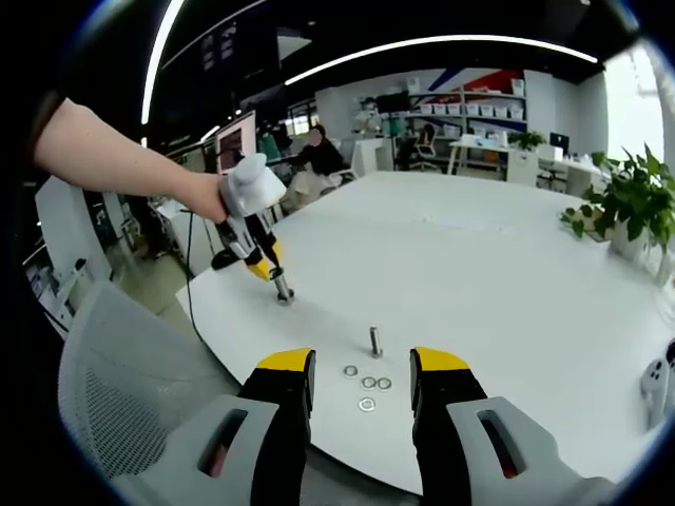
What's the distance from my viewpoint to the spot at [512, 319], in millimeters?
Around 286 mm
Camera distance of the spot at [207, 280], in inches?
Around 20.6 in
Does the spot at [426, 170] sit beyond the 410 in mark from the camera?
No
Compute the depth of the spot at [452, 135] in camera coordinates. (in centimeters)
Around 427.6 cm
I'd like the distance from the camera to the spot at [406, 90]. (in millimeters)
Around 4363 mm
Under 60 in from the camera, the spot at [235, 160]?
Yes
